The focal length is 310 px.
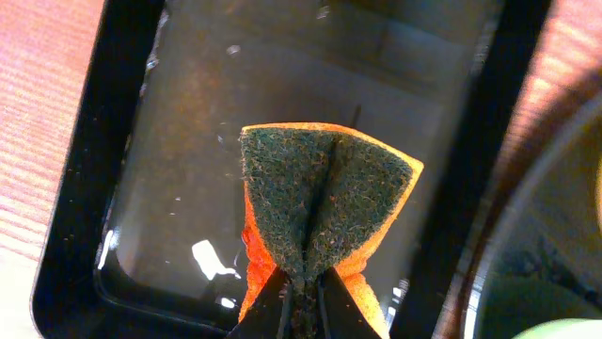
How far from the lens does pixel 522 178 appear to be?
0.578 ft

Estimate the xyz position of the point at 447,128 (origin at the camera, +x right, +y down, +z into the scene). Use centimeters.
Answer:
(8.3, -2.4, 17.7)

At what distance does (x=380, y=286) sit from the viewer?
7.21 inches

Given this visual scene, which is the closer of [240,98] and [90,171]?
[90,171]

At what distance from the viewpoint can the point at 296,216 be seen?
8.4 centimetres

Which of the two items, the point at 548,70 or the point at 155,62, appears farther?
the point at 548,70

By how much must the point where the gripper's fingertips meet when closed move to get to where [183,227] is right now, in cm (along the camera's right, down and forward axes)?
(-6.7, -0.1, 7.7)

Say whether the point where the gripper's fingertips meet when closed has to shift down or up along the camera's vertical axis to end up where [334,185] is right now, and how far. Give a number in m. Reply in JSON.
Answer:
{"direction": "up", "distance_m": 0.029}

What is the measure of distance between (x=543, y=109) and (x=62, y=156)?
0.922ft

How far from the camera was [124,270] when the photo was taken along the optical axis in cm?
17.2

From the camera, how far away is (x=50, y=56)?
162 mm

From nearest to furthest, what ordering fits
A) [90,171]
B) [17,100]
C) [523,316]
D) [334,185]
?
[334,185], [90,171], [17,100], [523,316]

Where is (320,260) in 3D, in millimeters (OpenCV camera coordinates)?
(4, 24, 80)

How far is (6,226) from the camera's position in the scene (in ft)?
0.554

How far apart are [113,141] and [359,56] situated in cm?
13.7

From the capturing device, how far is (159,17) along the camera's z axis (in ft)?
0.517

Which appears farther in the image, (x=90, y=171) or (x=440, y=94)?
(x=440, y=94)

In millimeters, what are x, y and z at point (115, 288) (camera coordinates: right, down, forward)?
(-106, 67, 171)

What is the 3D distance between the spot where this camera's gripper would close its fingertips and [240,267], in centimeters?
9.2

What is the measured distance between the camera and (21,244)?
170mm

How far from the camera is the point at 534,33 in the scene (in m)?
0.145

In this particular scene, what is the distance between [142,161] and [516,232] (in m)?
0.224

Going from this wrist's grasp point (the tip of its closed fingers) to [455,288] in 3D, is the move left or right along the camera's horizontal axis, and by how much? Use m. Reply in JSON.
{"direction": "right", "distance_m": 0.077}

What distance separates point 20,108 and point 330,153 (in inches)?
7.07

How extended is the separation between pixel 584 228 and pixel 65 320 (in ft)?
0.968

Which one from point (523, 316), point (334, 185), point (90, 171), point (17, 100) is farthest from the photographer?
point (523, 316)

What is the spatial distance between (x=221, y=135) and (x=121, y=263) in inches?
3.62
